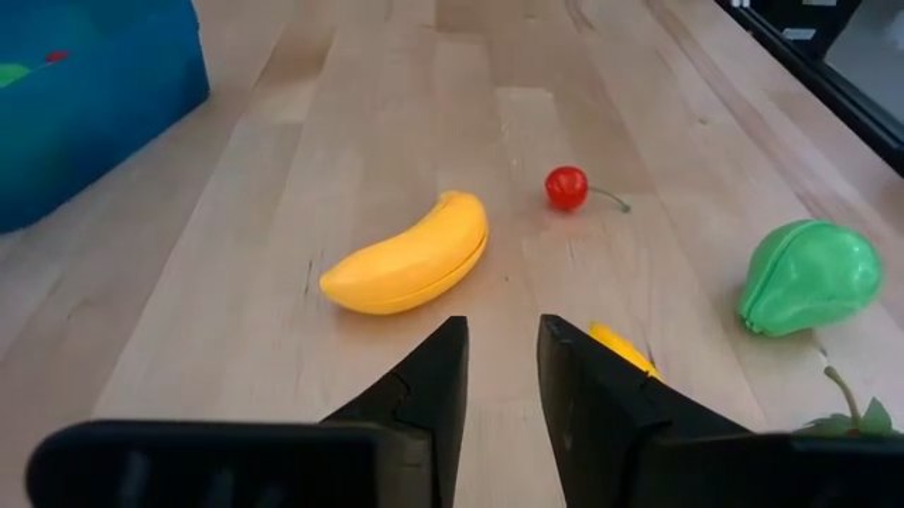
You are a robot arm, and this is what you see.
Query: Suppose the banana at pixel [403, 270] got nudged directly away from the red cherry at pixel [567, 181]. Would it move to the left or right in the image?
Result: Left
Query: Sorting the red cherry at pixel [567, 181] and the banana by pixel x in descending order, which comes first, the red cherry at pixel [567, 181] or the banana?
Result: The red cherry
